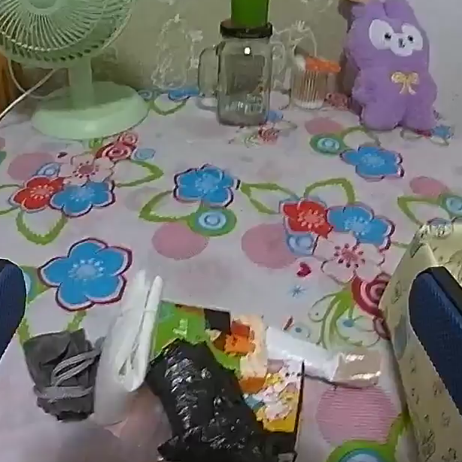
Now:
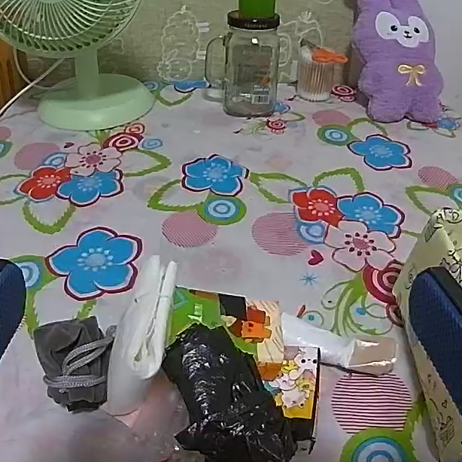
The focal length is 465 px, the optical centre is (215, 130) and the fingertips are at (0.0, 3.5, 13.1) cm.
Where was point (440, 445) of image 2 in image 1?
[422, 459]
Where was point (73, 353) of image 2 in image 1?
[61, 365]
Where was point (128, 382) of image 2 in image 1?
[114, 394]
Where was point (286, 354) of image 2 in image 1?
[270, 367]
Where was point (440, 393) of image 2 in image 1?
[426, 403]
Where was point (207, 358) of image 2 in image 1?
[189, 372]
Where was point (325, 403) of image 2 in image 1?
[309, 416]
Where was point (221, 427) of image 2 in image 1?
[202, 440]
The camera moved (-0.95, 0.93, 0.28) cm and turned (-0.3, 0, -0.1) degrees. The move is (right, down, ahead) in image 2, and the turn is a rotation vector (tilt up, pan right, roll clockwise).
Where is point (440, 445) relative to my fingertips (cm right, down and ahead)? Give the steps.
Same point in image 1: (422, 459)
Lens distortion: too large to triangulate
Depth by eye ~ 21.3 cm
Right of the camera ~ 14.0 cm
Down from the camera ~ 19.5 cm
Offset = (right, down, depth) - fingertips = (14.0, 19.5, 21.3) - (0.0, 3.5, 13.1) = (14.0, 16.0, 8.2) cm
Would the fingertips close on that exact spot? no
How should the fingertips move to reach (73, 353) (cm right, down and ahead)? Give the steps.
Same point in image 1: (61, 365)
Lens distortion: too large to triangulate
Depth by eye ~ 24.6 cm
Right of the camera ~ -8.5 cm
Down from the camera ~ 13.3 cm
Offset = (right, down, depth) - fingertips = (-8.5, 13.3, 24.6) - (0.0, 3.5, 13.1) = (-8.5, 9.8, 11.5) cm
Would the fingertips close on that exact spot? no
